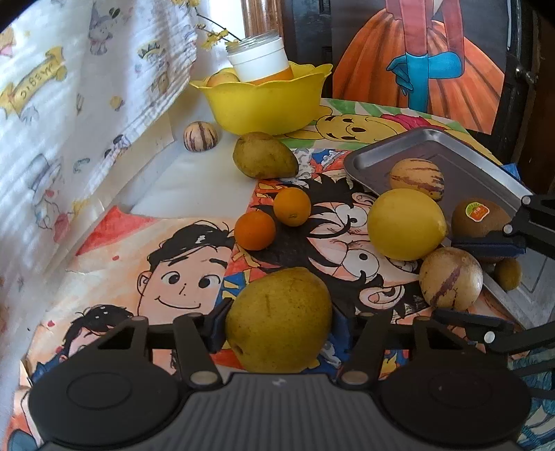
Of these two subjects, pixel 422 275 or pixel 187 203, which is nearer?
pixel 422 275

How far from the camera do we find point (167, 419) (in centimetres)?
4.0

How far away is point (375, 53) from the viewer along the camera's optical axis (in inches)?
21.15

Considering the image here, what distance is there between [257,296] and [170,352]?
0.09 m

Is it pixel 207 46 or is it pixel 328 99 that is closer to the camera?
pixel 207 46

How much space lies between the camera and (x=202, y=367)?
64mm

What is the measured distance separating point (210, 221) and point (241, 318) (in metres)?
0.15

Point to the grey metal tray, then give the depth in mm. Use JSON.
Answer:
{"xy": [451, 145], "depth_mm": 293}

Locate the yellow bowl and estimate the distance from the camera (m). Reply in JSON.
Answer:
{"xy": [264, 107], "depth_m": 0.307}

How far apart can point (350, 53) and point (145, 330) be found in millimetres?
766

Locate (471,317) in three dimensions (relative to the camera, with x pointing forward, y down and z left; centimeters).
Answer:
(11.9, 4.6, -11.7)

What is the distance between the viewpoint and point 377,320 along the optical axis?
94 mm

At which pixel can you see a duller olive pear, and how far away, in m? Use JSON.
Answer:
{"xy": [264, 155], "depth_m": 0.256}

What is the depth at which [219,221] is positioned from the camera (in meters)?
0.24

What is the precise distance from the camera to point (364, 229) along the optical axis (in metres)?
0.22

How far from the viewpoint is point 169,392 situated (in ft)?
0.16

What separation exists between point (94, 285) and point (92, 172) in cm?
10.3

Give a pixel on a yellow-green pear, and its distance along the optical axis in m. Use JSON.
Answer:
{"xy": [279, 321], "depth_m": 0.109}

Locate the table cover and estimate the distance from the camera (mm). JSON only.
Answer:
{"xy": [173, 270], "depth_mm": 201}

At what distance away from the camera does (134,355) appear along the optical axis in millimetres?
64

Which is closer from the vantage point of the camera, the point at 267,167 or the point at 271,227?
the point at 271,227

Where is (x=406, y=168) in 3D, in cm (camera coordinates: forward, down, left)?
(20.5, -6.5, -11.4)
